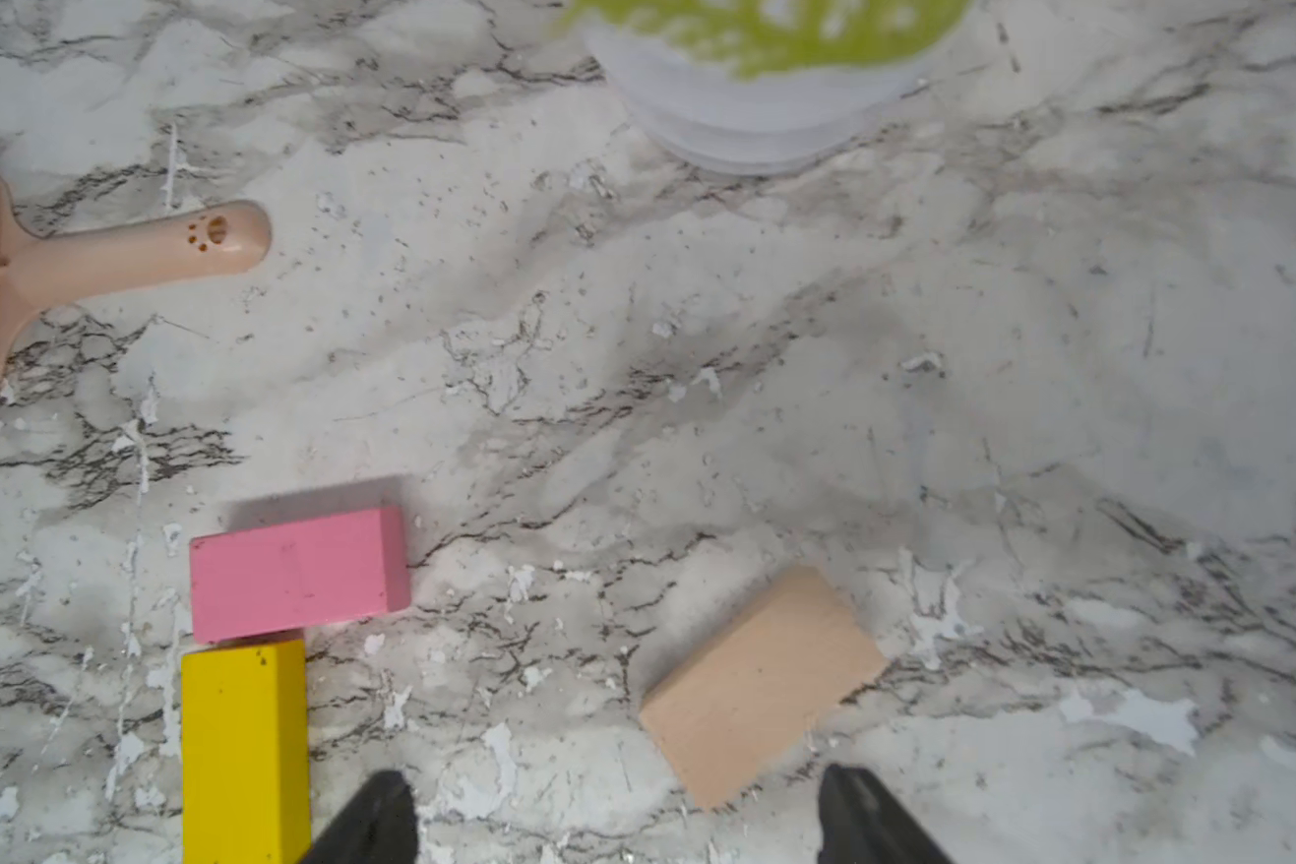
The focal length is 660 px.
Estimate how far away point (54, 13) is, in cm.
24.7
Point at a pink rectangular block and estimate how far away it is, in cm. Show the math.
Location: (299, 573)
Edges: (192, 593), (405, 557)
Size in the image = sqrt((405 - 192)^2 + (593 - 557)^2) = 216 px
Physical size ≈ 6.3 cm
Distance = focal length * physical size / size in the image = 660 * 6.3 / 216 = 19.2 cm
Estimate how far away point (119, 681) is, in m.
0.210
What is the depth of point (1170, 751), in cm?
17.4
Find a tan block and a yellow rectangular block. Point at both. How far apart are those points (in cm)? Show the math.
Tan block: at (791, 654), depth ≈ 17.2 cm
Yellow rectangular block: at (240, 688), depth ≈ 18.8 cm
Gap across the image ≈ 15.3 cm
Depth gap = 18.8 - 17.2 = 1.6 cm
Straight-line distance = sqrt(gap across the image^2 + depth gap^2) = sqrt(15.3^2 + 1.6^2) = 15.4 cm
